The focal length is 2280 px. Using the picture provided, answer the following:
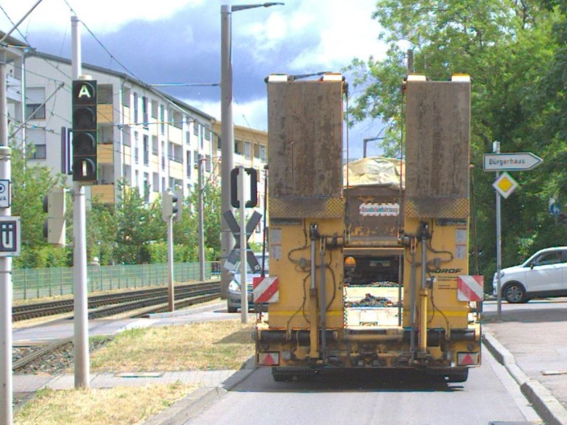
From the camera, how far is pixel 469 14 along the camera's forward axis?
7258 cm

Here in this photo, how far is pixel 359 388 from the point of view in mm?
26308

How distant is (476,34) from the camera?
7451 centimetres

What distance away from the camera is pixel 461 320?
81.5 ft

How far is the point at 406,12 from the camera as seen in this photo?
75.9 m

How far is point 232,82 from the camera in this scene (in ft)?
249
